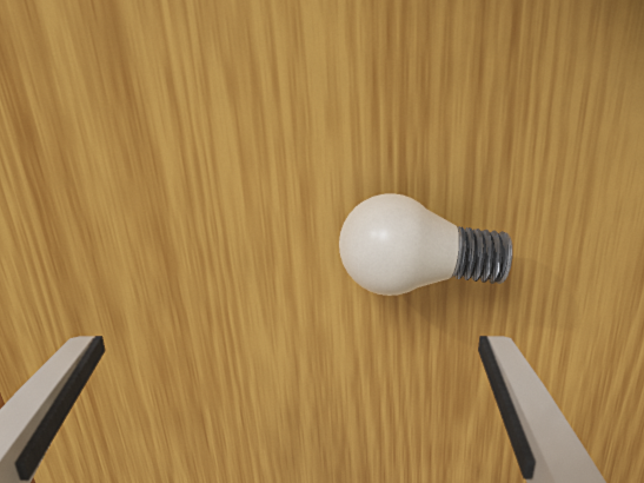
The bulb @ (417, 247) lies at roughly 17 cm from the camera.
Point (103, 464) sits 25 cm from the camera.
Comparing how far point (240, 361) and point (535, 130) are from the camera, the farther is point (240, 361).
